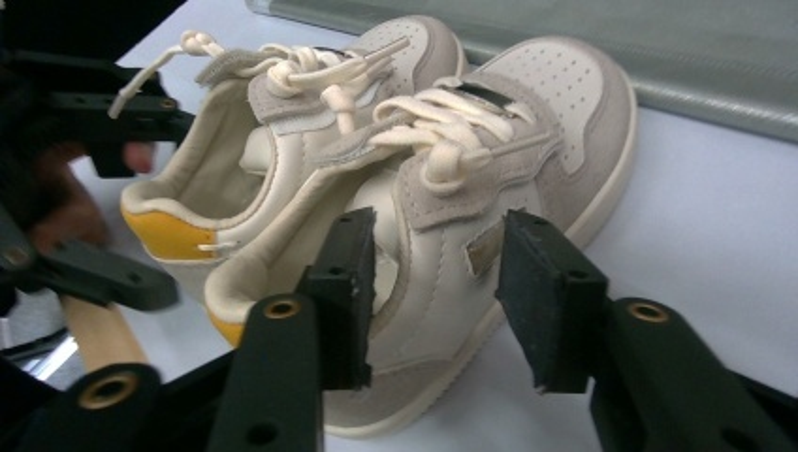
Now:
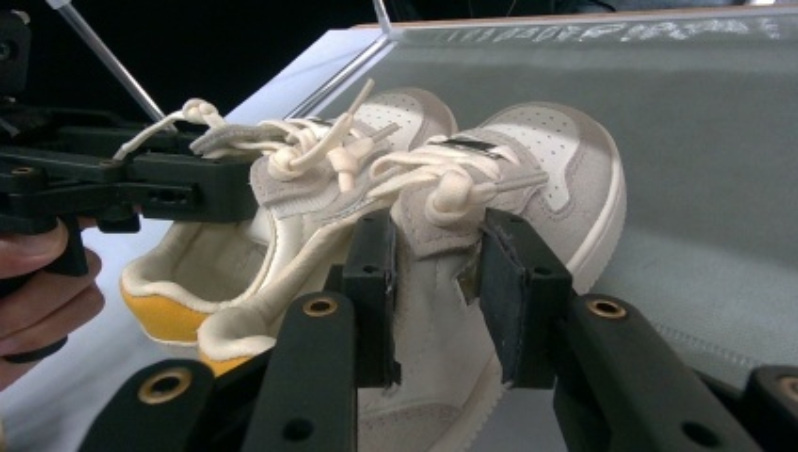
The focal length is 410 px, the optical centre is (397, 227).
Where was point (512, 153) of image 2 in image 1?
moved
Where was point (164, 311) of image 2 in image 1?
moved
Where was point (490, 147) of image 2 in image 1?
moved
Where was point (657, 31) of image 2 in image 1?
out of view
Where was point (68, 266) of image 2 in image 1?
moved
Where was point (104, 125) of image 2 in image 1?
moved
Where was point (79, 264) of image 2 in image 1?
moved
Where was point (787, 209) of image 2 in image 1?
out of view
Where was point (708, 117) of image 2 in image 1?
out of view
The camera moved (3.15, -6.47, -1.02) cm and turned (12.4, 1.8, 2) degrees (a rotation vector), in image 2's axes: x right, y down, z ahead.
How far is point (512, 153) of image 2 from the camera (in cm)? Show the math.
Match in image 1: it moved, so can't triangulate
Estimated depth: about 12.1 cm
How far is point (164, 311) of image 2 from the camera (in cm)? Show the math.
Match in image 1: it moved, so can't triangulate
Estimated depth: about 12.7 cm
